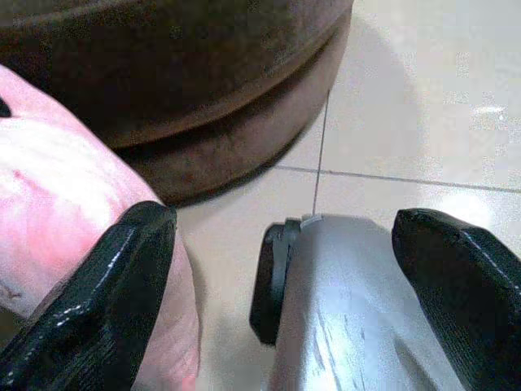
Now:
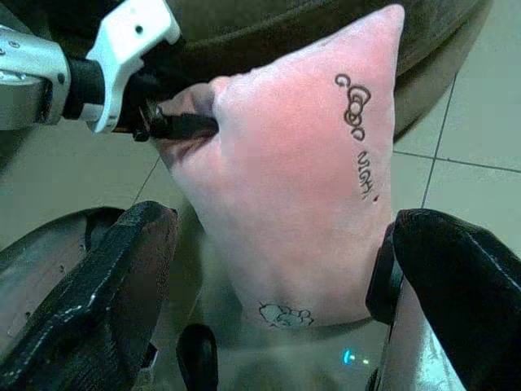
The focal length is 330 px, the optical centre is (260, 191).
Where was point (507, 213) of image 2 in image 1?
[386, 217]
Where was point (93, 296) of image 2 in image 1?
on the gripper
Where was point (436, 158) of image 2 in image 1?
[320, 171]
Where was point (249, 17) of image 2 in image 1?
out of view
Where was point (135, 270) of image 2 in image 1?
on the gripper
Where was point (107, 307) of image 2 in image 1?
on the gripper
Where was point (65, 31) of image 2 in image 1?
out of view
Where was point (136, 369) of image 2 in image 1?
on the gripper
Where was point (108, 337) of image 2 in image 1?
on the gripper
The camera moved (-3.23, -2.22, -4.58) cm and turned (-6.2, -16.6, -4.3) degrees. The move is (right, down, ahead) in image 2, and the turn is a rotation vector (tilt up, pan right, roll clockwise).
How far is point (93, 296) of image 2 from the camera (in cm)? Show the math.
Same point in image 1: it moves with the camera, so can't triangulate
Estimated depth ~ 5.9 cm
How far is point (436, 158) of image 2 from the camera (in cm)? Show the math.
Same point in image 1: (320, 171)
Lens distortion: small
With the camera's turn undone = (320, 171) rotated by (6.2, 16.6, 4.3) degrees = (432, 140)
Shift in y = 140 - 158 = -18 px
Pixels from centre = 140 - 191 = -51 px
Depth = (focal length * move down - pixels from centre * move ahead) / shift = (330 * (-2.22) - (-51) * (-4.58)) / (-18) = (-732.6 - 233.58) / (-18) = -966.18 / (-18) = 53.7 cm
